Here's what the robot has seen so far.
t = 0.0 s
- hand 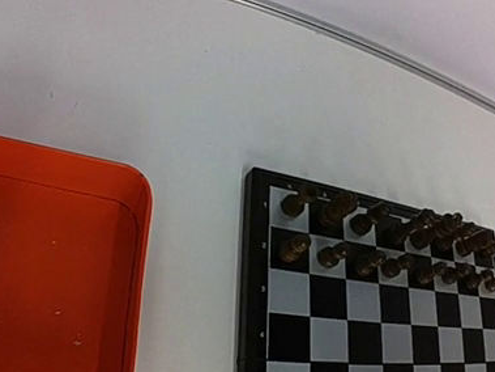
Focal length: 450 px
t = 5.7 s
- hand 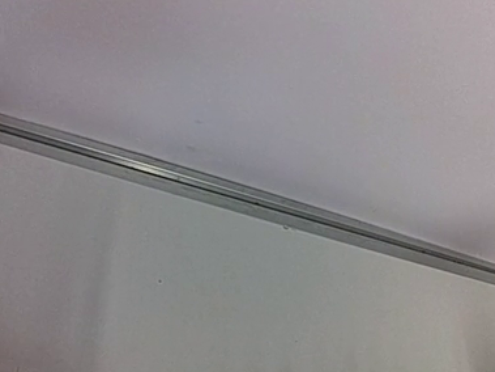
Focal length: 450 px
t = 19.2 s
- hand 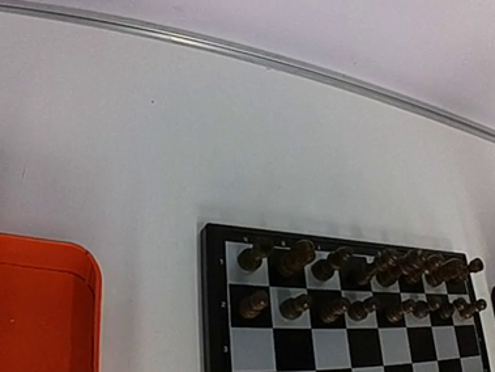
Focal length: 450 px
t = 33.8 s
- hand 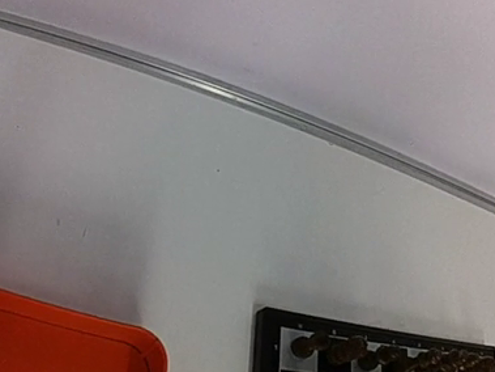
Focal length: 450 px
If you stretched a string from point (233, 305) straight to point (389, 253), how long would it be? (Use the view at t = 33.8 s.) around 183 millimeters
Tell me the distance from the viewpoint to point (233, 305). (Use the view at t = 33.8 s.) around 329 millimeters
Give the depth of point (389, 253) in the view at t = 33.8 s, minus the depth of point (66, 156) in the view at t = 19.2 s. 100 millimeters
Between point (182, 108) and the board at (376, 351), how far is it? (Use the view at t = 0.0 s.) around 243 millimeters
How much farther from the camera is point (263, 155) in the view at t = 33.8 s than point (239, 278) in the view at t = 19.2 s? 107 millimeters
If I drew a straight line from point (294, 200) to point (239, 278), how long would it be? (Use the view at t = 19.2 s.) around 103 millimeters
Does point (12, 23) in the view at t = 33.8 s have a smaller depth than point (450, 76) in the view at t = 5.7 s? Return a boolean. false
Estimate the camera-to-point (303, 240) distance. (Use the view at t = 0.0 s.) around 295 millimeters
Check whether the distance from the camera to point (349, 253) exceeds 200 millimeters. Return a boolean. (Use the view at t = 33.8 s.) true
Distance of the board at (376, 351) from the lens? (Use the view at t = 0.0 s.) around 306 millimeters
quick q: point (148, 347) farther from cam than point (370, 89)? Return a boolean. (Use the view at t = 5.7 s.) false
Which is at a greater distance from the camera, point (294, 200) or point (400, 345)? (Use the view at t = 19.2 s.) point (294, 200)
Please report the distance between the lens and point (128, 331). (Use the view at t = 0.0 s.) around 233 millimeters
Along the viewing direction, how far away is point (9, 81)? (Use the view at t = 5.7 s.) around 333 millimeters
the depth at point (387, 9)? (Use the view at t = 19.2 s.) around 457 millimeters
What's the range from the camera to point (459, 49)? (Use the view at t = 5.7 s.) around 310 millimeters
